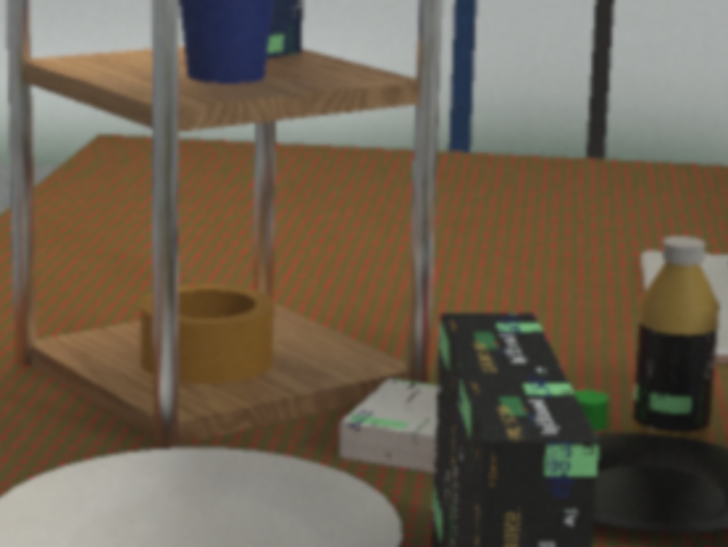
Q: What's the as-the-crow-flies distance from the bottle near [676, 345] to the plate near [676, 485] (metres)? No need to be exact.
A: 0.1 metres
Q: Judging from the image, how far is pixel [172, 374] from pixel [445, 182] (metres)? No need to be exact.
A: 0.9 metres
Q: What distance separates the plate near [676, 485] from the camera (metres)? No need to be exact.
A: 1.3 metres
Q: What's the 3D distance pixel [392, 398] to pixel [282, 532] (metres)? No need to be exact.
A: 0.2 metres
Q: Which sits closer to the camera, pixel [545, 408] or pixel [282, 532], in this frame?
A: pixel [545, 408]
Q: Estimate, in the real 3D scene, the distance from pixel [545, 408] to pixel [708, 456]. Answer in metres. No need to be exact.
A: 0.4 metres
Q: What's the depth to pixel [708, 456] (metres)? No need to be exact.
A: 1.3 metres
